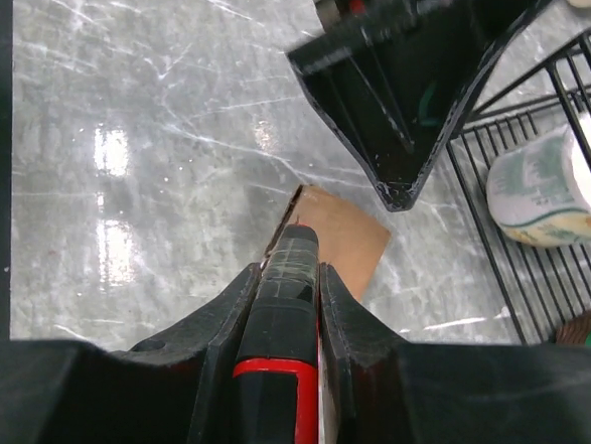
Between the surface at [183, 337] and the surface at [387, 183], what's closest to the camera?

The surface at [183, 337] is nearer the lens.

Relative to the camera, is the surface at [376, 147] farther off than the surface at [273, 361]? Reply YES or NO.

YES.

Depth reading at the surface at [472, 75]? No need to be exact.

Around 0.13 m.

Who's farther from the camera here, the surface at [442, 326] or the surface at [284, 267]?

Looks like the surface at [442, 326].

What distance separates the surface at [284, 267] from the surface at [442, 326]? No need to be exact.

approx 0.27 m

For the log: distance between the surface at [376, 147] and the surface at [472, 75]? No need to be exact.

I'd say 0.05 m.

